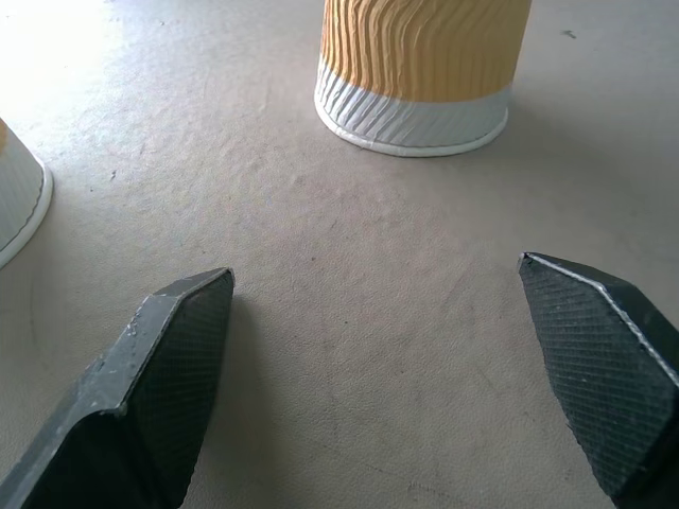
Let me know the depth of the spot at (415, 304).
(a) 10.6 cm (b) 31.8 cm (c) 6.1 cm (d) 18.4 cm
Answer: a
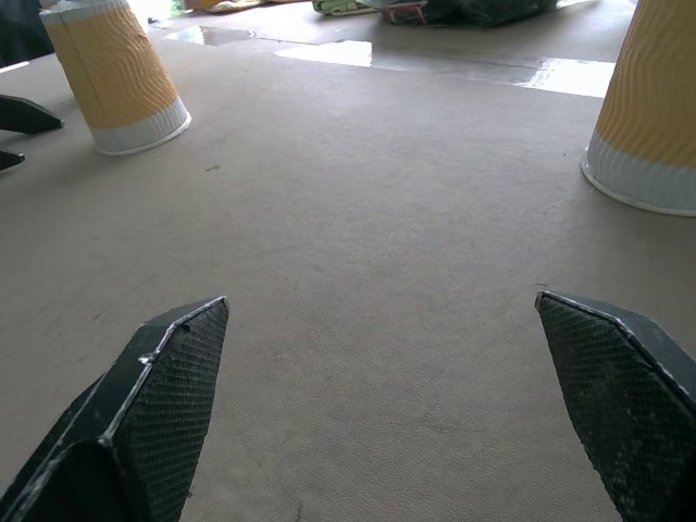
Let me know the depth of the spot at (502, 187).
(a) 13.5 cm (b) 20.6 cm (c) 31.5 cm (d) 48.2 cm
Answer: b
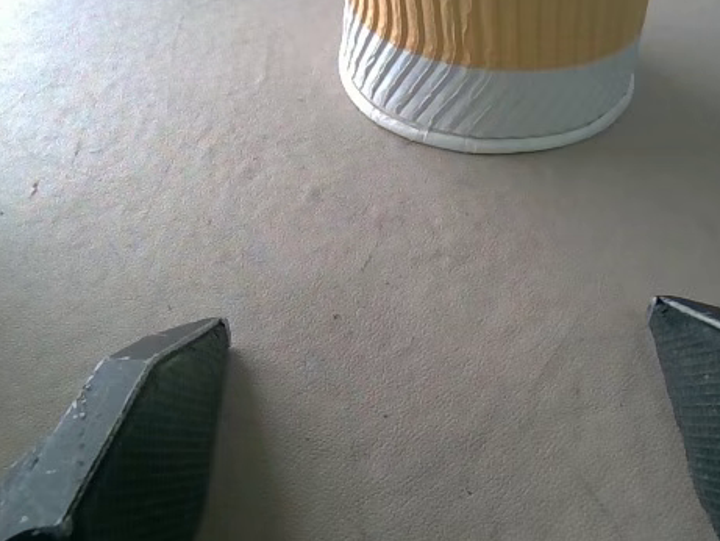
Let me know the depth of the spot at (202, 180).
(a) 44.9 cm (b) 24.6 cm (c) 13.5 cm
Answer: c
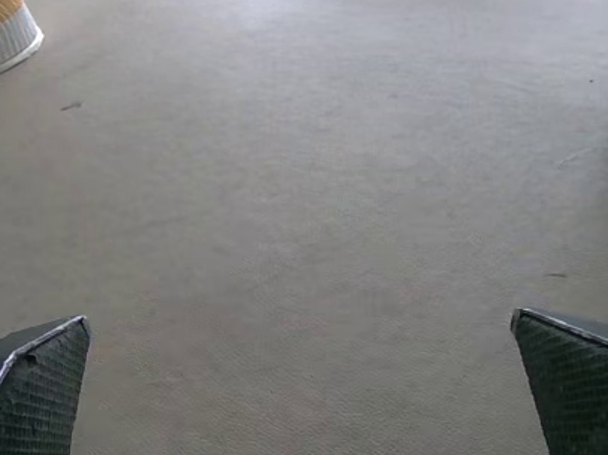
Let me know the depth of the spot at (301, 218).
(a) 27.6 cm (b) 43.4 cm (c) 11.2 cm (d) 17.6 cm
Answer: d
